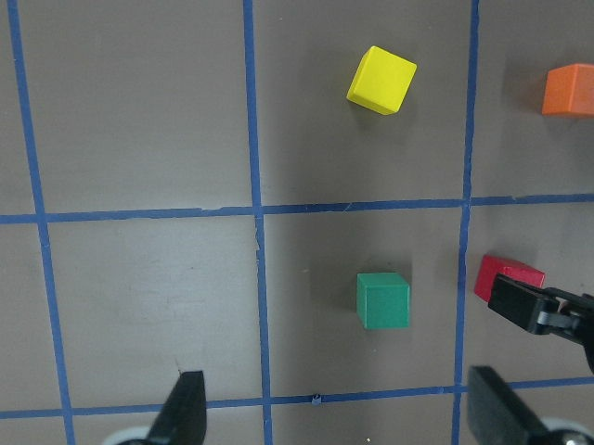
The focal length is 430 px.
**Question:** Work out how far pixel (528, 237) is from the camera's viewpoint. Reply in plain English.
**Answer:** The depth of pixel (528, 237) is 51.1 centimeters.

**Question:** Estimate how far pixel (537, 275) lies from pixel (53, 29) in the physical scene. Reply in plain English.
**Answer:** The estimated distance from pixel (537, 275) to pixel (53, 29) is 57.3 centimeters.

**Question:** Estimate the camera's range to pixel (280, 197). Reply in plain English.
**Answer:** The estimated depth of pixel (280, 197) from the camera is 48.5 centimeters.

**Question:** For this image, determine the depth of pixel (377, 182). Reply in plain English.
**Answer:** The image puts pixel (377, 182) at a depth of 48.9 centimeters.

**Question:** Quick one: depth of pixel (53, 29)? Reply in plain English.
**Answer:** Seen from the camera, pixel (53, 29) lies at a depth of 44.1 centimeters.

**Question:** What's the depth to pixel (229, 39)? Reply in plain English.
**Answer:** The z-distance from the camera to pixel (229, 39) is 45.3 centimeters.

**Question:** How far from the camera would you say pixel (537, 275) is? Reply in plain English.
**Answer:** The estimated depth of pixel (537, 275) from the camera is 46.5 centimeters.

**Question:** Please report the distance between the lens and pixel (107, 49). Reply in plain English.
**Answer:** From the viewpoint of this photo, pixel (107, 49) is 44.7 centimeters away.

